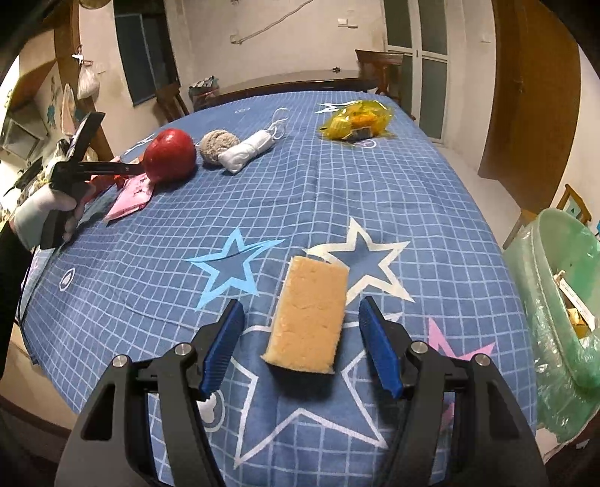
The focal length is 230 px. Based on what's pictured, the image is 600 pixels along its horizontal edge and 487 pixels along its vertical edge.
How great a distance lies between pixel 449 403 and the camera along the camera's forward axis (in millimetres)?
74

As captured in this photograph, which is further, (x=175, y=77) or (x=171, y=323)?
(x=175, y=77)

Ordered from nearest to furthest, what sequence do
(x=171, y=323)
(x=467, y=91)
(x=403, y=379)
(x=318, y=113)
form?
(x=403, y=379), (x=171, y=323), (x=318, y=113), (x=467, y=91)

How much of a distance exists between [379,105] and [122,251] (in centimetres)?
35.5

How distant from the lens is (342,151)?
0.822 ft

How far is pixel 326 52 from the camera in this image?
1479 mm

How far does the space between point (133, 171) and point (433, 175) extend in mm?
402

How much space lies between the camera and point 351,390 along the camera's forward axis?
0.09 m

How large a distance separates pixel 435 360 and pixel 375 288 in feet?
0.21

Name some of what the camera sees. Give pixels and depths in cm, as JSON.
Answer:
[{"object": "brown scrubber ball", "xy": [218, 144], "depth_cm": 25.1}]

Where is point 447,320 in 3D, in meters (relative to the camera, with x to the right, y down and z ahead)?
(0.079, 0.039, 0.104)

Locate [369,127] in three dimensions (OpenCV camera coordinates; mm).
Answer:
(88, -163, 271)

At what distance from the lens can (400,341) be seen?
0.256ft

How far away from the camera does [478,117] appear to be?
130.6cm

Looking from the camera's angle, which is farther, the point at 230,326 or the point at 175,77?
the point at 175,77

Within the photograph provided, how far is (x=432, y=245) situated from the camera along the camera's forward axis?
0.14m

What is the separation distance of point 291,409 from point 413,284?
0.308 feet

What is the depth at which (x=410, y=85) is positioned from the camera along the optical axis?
1.60 m
